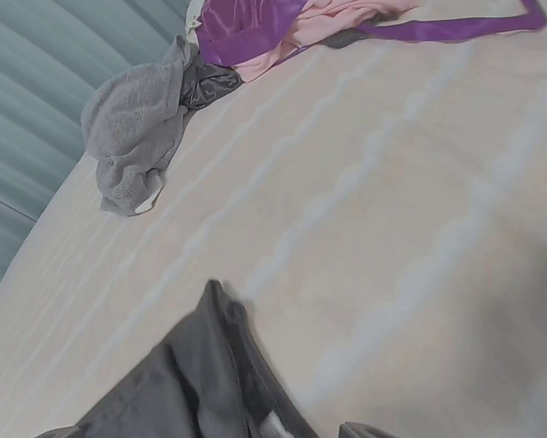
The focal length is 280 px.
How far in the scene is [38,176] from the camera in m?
1.184

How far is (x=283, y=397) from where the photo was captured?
0.121 meters

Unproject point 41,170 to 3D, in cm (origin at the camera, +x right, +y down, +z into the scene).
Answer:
(-116.9, -32.4, 118.4)

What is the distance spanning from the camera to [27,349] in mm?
331

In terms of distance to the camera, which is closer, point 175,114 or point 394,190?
point 394,190

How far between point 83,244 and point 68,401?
10.68 inches

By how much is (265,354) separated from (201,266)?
0.094 meters

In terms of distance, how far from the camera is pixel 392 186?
0.552ft

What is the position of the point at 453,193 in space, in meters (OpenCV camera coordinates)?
(0.095, -0.017, 0.146)

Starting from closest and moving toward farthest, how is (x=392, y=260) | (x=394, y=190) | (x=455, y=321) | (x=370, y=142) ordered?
(x=455, y=321), (x=392, y=260), (x=394, y=190), (x=370, y=142)

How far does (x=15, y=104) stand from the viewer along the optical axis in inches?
39.21

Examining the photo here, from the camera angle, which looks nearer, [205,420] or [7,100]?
[205,420]

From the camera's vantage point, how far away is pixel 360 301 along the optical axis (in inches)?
5.43

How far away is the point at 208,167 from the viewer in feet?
0.973

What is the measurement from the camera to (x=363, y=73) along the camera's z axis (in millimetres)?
250

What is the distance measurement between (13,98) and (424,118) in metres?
1.609

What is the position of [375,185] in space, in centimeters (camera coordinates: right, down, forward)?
(6.1, -2.1, 17.5)

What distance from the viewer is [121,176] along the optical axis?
306 millimetres

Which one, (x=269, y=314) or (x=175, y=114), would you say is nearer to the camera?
(x=269, y=314)

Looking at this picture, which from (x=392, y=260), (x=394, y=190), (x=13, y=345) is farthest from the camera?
(x=13, y=345)

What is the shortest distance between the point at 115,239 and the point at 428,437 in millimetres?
373

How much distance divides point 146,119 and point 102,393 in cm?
33.8

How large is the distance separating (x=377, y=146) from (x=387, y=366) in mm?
136
